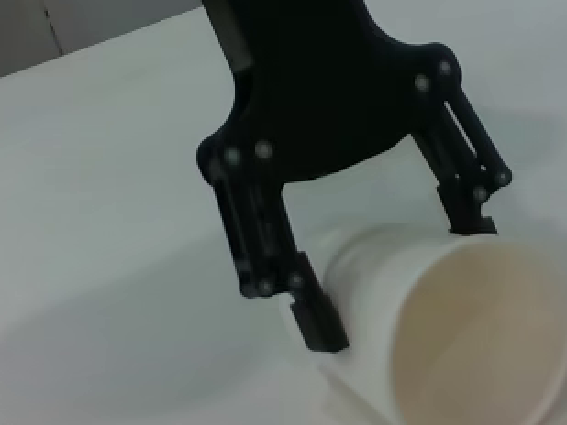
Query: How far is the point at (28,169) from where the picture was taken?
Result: 634 millimetres
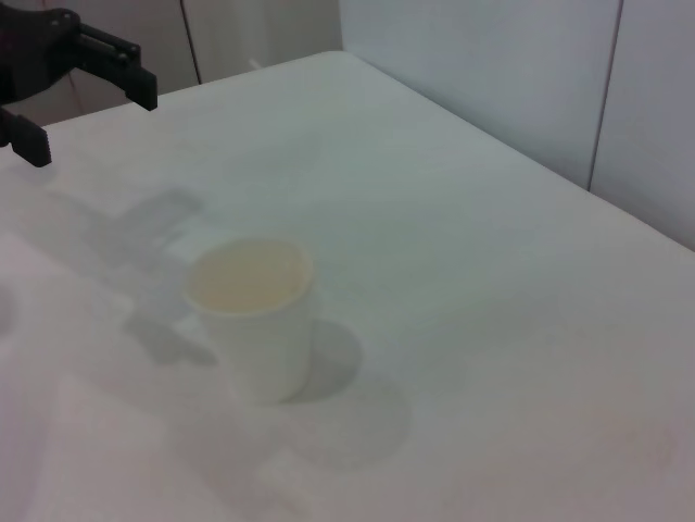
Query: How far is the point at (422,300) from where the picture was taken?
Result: 477 millimetres
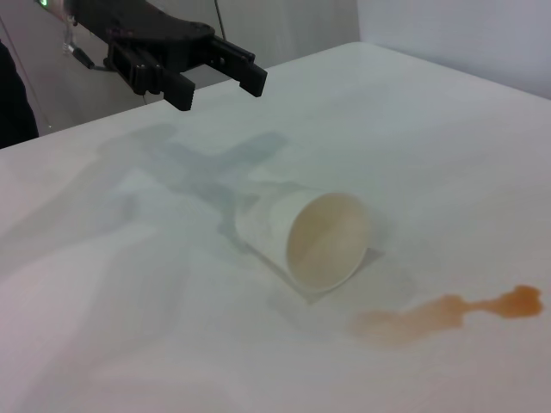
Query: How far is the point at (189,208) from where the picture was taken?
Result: 500 millimetres
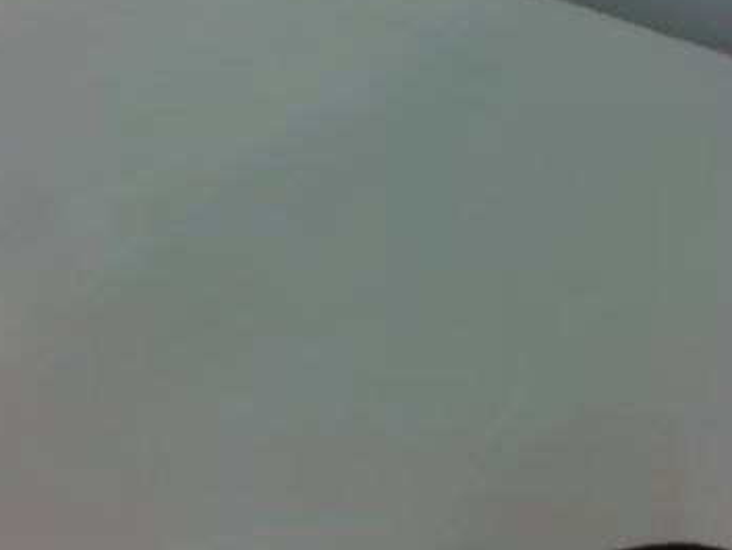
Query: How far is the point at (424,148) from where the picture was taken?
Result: 377 millimetres
